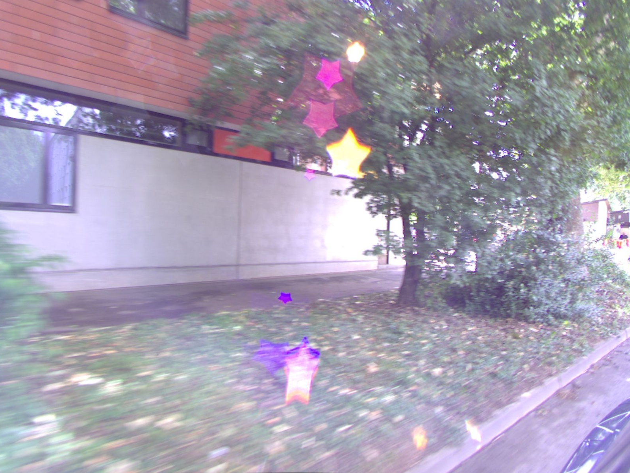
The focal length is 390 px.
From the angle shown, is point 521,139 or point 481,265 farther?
point 481,265

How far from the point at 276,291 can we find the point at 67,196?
15.3ft

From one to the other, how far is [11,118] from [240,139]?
15.7 ft

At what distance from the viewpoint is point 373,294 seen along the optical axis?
8.32 meters

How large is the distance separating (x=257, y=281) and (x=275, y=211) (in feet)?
6.82

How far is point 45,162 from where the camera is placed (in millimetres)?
7233

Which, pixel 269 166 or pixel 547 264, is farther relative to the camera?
pixel 269 166

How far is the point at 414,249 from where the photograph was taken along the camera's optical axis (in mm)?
5550

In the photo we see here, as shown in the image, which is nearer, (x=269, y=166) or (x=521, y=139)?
(x=521, y=139)

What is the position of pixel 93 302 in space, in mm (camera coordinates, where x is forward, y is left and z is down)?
(6623, 3858, 1112)

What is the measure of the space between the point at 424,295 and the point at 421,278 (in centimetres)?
129

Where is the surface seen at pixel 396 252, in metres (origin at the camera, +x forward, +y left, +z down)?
(5.16, -1.06, 0.21)

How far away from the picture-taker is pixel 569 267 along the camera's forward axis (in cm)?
646

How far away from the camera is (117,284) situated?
26.7 ft

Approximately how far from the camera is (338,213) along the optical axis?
12.6 metres

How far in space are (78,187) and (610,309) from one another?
9.83 meters

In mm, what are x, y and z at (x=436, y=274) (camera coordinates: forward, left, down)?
(6775, -2069, 614)

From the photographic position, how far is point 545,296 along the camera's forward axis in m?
5.95

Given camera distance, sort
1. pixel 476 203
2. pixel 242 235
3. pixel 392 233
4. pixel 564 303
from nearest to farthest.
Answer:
pixel 392 233 → pixel 476 203 → pixel 564 303 → pixel 242 235

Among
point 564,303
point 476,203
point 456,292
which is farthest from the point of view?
point 456,292

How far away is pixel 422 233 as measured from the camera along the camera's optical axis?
21.6 ft

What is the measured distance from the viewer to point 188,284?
8.93m

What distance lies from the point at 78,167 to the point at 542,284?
28.4 feet
